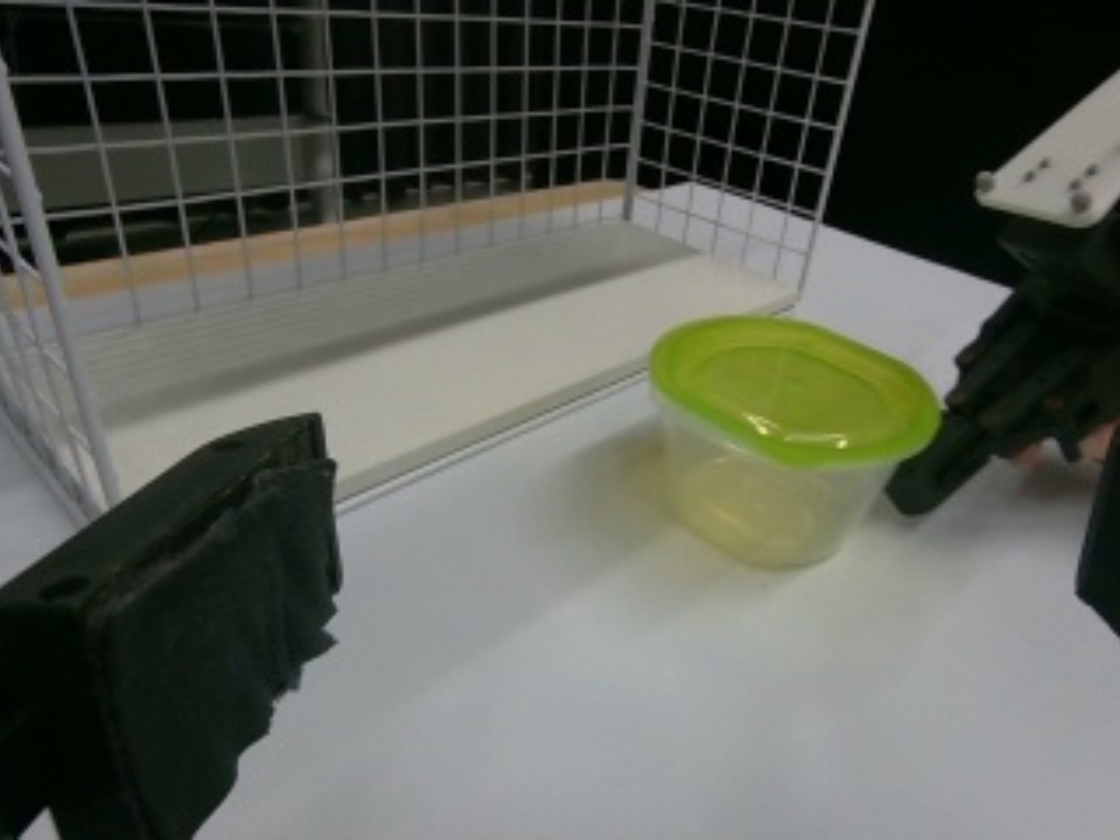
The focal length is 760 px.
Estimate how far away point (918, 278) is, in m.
0.587
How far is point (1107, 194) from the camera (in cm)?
24.7
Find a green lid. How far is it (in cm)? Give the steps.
Pixel: (803, 393)
Edge pixels: (662, 337), (920, 445)
Apparent size = sqrt((920 - 662)^2 + (445 - 337)^2) = 280 px
Actual size ≈ 10.3 cm
Depth = focal length * actual size / apparent size = 760 * 10.3 / 280 = 28.0 cm
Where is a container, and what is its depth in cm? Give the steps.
Pixel: (782, 481)
Edge pixels: (666, 441), (925, 441)
Apparent size = 925 - 666 = 259 px
Actual size ≈ 8.9 cm
Depth = focal length * actual size / apparent size = 760 * 8.9 / 259 = 26.1 cm
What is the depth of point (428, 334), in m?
0.372
